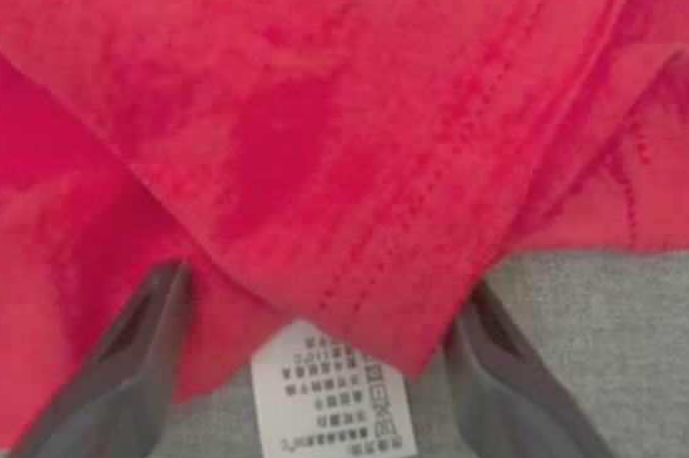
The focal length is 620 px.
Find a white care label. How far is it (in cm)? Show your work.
Position in the image: (328, 393)
Endpoints: (255, 406), (404, 381)
Size in pixels = sqrt((404 - 255)**2 + (406 - 381)**2) = 151 px
Actual size ~ 2.7 cm
Depth = focal length * actual size / size in pixels = 620 * 2.7 / 151 = 11.1 cm
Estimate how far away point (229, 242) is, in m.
0.10
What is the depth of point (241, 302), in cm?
11.1
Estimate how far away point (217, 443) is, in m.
0.11
